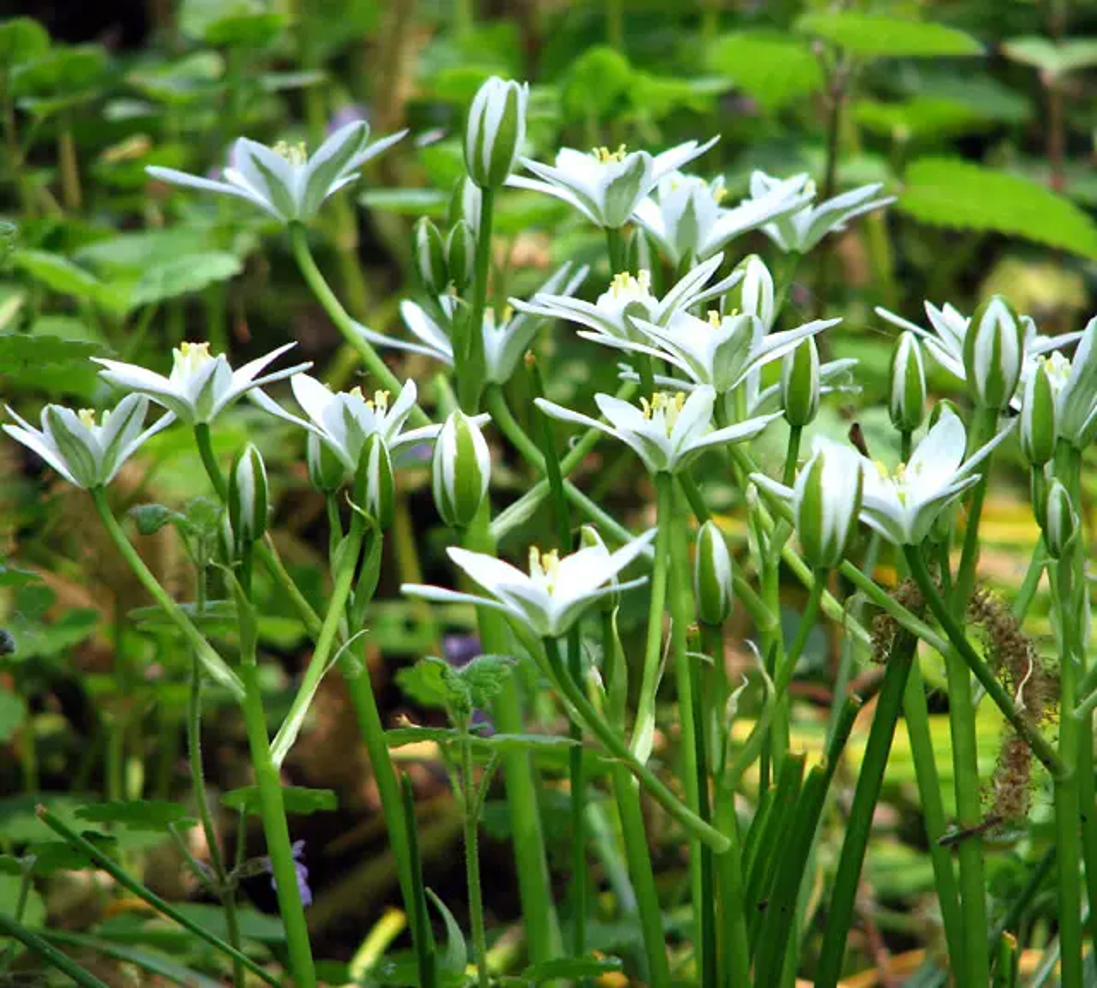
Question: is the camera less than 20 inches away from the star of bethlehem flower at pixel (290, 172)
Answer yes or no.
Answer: Yes

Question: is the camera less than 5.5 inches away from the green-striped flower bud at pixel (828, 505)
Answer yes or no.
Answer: No

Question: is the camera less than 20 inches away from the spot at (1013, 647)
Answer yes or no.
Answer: Yes

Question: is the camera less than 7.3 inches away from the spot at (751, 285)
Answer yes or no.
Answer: No

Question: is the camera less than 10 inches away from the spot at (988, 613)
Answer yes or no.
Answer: No

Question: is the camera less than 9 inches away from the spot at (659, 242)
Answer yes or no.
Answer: No

